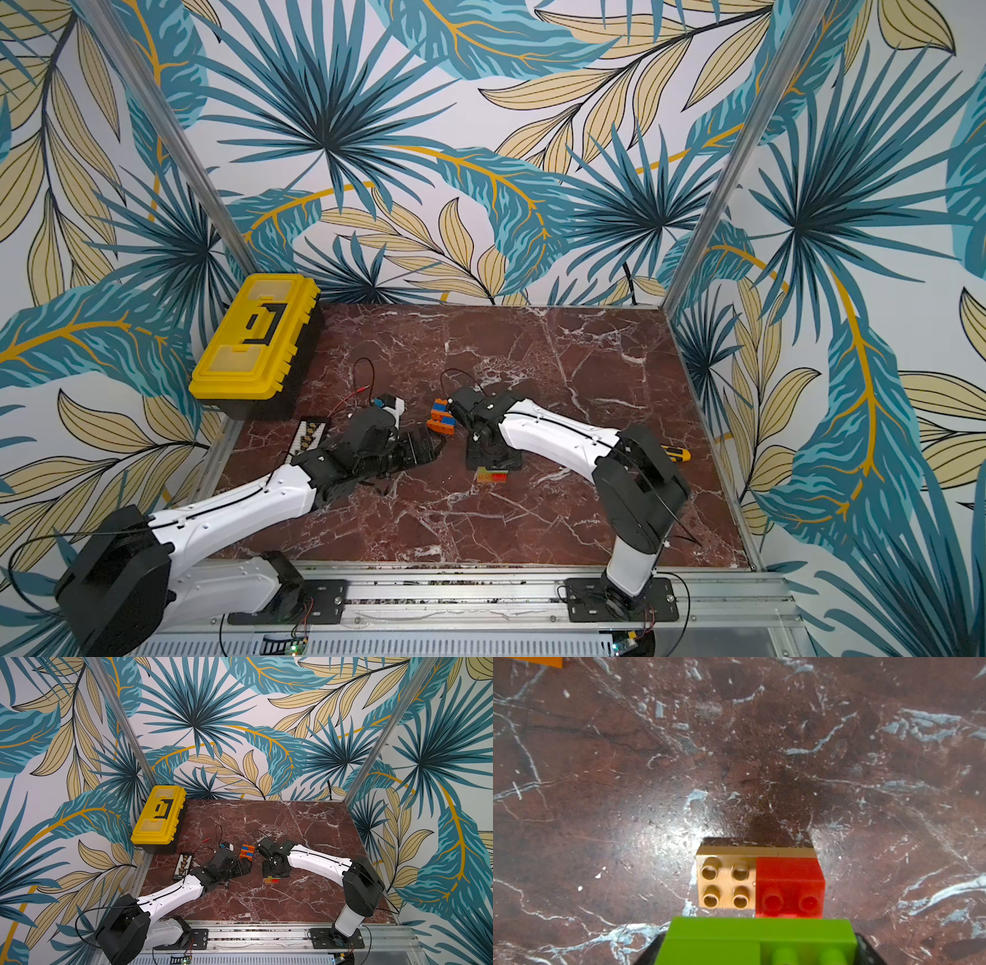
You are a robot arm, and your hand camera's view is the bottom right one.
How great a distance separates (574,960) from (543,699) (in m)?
0.154

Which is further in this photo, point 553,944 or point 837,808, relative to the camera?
point 553,944

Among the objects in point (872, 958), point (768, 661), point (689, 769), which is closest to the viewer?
point (872, 958)

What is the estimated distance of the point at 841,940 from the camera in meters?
0.084

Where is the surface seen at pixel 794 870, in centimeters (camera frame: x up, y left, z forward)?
(-2.6, -2.7, 12.3)

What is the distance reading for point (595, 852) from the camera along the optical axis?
0.155 m

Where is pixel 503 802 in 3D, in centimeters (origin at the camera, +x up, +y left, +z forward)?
(0.5, 12.7, 14.9)

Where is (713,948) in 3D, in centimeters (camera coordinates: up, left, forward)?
(-4.0, 0.8, 8.4)

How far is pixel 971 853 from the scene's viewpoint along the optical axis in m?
0.134

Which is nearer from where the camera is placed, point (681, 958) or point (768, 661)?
point (681, 958)

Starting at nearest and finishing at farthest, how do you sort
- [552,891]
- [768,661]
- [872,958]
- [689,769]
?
[872,958], [768,661], [689,769], [552,891]

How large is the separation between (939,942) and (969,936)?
0.059 ft

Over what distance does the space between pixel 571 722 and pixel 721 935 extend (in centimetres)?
11.8

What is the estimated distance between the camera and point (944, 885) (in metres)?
0.141

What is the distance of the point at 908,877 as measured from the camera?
14.2cm

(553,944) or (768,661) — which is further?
(553,944)

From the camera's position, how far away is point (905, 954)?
16.0 centimetres

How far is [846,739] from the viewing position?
0.120m

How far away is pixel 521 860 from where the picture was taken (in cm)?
16.1

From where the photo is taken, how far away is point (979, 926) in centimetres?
14.8

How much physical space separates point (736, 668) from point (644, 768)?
65 millimetres

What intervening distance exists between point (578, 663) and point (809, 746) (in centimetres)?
11.3

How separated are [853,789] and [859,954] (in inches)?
2.89
